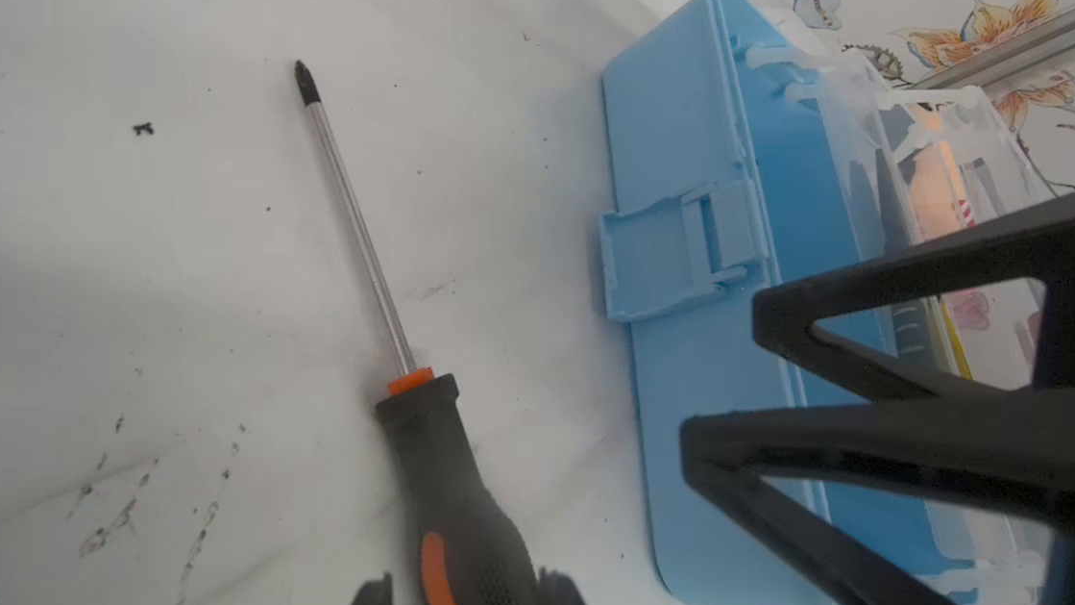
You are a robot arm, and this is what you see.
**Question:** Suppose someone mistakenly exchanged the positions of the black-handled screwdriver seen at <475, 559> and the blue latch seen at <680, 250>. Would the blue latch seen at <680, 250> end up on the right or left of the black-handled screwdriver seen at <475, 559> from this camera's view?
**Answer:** left

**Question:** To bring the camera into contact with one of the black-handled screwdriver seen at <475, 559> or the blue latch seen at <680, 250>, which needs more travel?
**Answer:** the blue latch

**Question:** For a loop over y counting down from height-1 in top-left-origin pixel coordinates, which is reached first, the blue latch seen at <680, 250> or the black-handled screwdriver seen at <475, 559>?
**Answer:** the black-handled screwdriver

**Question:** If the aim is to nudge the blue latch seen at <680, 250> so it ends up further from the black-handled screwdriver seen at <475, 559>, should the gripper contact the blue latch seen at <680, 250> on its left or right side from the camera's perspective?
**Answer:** left

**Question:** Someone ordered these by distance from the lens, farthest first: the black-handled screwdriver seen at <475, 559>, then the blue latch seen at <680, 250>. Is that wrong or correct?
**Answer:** wrong

